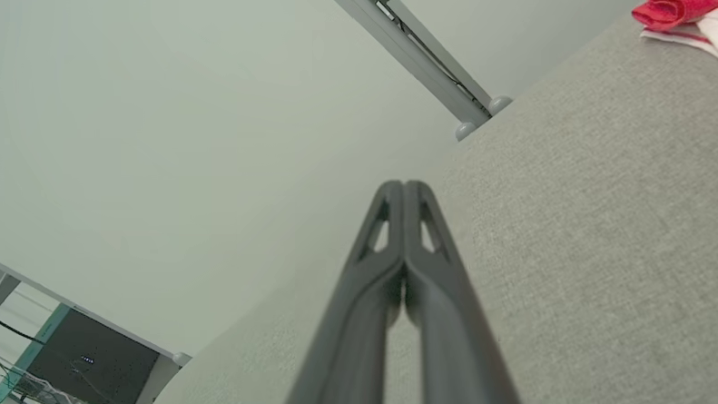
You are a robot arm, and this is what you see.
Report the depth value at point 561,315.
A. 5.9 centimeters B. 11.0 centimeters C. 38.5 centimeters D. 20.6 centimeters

D

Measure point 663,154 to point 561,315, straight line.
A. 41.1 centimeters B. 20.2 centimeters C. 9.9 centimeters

C

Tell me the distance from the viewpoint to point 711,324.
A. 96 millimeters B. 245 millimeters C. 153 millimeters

C

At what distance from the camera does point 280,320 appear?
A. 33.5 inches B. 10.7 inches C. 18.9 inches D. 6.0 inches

C

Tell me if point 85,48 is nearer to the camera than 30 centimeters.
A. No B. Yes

A

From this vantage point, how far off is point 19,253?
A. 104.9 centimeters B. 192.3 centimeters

A

